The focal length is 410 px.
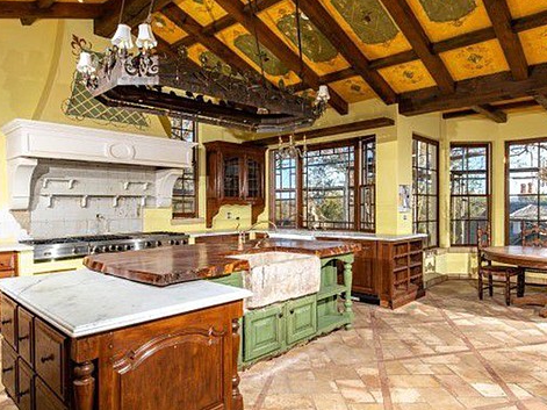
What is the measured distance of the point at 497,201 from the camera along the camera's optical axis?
760 cm

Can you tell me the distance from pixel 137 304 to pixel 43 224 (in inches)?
152

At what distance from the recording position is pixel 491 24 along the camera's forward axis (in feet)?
14.7

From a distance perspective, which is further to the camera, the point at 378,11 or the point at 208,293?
the point at 378,11

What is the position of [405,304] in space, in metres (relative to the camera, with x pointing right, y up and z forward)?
(1.81, -1.38, 5.74)

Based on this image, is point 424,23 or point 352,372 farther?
point 424,23

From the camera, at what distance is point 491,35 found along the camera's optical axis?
4577 millimetres

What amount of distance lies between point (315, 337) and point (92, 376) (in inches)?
109

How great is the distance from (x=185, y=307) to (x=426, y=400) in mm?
1997

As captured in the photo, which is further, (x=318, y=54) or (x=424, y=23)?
(x=318, y=54)

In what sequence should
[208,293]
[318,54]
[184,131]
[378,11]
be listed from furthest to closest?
[184,131]
[318,54]
[378,11]
[208,293]

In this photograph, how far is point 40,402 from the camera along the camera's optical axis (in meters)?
2.01

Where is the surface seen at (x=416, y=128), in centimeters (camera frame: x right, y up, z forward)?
(220, 119, 652)

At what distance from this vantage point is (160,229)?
6.31m

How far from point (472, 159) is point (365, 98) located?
276 centimetres

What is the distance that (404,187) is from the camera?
614 cm

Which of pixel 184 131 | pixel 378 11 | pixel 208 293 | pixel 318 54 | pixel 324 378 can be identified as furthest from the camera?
pixel 184 131

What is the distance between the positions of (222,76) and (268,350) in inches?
88.8

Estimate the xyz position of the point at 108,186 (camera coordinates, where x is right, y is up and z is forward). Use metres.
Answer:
(-2.38, 0.27, 5.68)

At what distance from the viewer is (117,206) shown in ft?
19.1

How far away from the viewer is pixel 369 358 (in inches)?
146

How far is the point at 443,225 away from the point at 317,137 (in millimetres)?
2830

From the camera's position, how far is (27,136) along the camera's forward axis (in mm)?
4365
